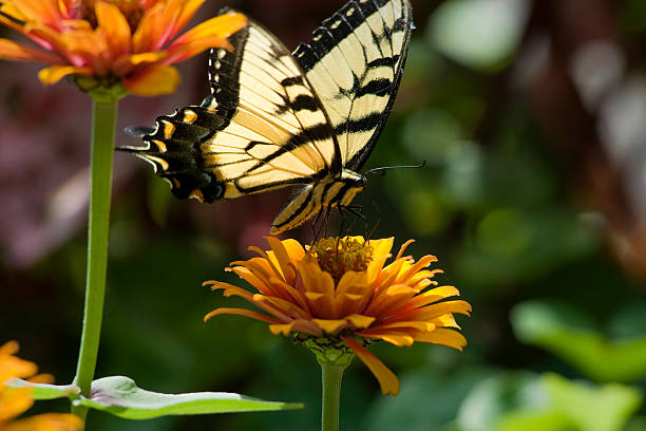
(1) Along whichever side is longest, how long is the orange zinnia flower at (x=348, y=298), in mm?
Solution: About 83 mm.
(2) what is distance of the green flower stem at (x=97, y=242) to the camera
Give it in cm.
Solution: About 35.1 cm.
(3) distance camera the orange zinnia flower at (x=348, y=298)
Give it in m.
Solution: About 0.383 m.
